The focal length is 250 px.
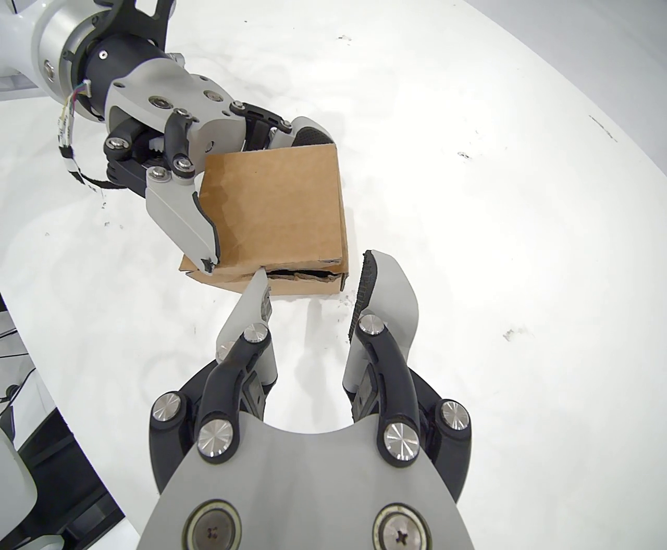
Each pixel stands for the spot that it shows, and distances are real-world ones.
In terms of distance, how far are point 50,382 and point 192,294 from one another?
0.543 feet

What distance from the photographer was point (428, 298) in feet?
0.672

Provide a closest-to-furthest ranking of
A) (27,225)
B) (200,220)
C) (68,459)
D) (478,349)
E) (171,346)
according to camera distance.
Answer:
1. (200,220)
2. (478,349)
3. (171,346)
4. (27,225)
5. (68,459)

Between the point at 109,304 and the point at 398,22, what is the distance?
0.412 meters

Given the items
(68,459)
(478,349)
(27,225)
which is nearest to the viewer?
(478,349)

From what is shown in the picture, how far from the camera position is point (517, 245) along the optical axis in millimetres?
202

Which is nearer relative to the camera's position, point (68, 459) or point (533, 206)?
point (533, 206)

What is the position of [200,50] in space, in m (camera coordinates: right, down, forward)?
(-0.122, -0.245, 0.264)

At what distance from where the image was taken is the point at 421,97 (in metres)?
0.229

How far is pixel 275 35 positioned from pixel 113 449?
17.26 inches

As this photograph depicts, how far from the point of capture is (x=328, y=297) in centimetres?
21.3

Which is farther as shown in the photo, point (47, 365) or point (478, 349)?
point (47, 365)

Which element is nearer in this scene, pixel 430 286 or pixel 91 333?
pixel 430 286

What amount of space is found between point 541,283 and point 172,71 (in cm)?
30.5

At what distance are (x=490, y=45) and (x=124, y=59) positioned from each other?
1.072 feet

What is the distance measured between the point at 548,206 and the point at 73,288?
17.79 inches

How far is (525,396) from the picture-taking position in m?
0.186

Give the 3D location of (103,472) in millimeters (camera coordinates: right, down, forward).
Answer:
(-185, 180, 215)

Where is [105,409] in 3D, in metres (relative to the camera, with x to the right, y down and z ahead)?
(-0.185, 0.125, 0.223)

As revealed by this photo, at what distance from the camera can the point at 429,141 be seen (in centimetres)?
22.3

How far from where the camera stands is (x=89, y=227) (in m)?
0.250

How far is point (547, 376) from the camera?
0.186m

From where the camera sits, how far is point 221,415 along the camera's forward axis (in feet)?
0.203
